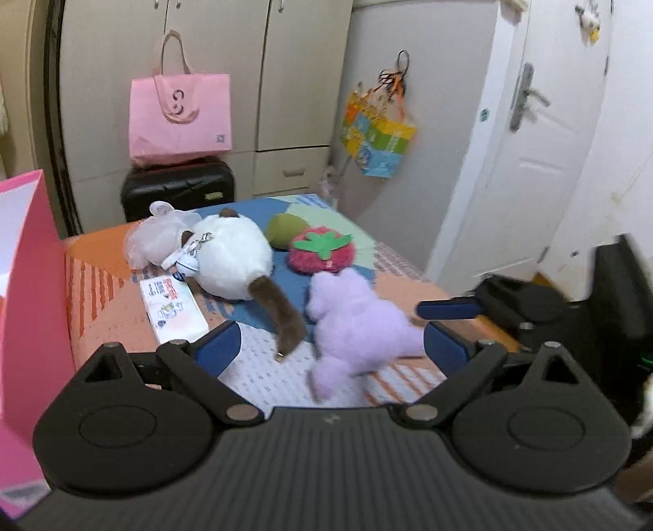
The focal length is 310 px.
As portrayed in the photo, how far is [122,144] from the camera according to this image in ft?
2.490

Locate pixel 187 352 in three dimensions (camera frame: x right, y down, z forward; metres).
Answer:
(-0.048, 0.030, 0.095)

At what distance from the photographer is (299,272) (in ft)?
1.024

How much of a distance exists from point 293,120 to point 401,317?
1.042 meters

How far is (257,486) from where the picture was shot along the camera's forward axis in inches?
1.65

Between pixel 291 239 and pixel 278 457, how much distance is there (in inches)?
11.16

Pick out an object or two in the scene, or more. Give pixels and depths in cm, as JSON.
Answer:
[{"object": "kiwi", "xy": [286, 229], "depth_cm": 32.2}]

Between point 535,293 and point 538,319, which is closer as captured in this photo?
point 538,319

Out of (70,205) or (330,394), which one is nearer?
(330,394)

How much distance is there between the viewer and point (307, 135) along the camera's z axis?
3.758 ft

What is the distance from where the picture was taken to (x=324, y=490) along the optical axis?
1.65 inches

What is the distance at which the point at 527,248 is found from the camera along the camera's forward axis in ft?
3.861

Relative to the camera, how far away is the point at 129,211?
0.722 metres

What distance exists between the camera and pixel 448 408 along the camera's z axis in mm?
63

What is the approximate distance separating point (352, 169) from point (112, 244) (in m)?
0.995

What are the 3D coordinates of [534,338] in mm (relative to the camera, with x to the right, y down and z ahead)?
(143, 52, 172)

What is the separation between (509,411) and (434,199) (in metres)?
0.861
